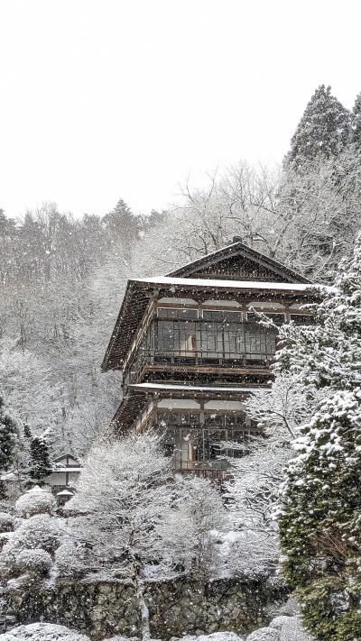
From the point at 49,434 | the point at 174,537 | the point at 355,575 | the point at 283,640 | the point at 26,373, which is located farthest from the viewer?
the point at 26,373

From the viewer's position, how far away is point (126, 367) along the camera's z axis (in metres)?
37.8

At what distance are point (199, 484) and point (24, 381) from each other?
2330 centimetres

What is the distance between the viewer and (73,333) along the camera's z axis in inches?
1918

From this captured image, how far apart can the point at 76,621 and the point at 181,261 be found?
29024 mm

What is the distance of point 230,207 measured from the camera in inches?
1741

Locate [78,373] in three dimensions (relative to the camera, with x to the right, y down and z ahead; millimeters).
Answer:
(-6934, 3605, 47875)

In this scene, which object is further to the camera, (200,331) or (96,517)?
(200,331)

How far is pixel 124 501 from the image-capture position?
19.3 m

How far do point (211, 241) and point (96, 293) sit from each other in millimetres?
9681

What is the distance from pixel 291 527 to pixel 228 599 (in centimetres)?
914

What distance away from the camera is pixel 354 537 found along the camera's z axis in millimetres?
9688

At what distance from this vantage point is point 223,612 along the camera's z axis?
1872 centimetres

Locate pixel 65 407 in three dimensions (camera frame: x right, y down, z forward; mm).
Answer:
(-7373, 5609, 45312)

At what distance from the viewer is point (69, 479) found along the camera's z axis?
32656mm

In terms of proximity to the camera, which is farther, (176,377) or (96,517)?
(176,377)

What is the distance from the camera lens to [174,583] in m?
19.0

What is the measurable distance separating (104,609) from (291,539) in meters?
9.65

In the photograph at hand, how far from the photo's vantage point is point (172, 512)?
19.3 meters

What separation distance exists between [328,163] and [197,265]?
61.2 feet

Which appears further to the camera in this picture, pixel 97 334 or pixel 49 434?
pixel 97 334

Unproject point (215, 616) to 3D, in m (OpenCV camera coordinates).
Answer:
(0.92, 7.82, 18.69)

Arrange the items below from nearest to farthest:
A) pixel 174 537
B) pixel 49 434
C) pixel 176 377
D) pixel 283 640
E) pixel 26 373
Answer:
pixel 283 640, pixel 174 537, pixel 176 377, pixel 49 434, pixel 26 373
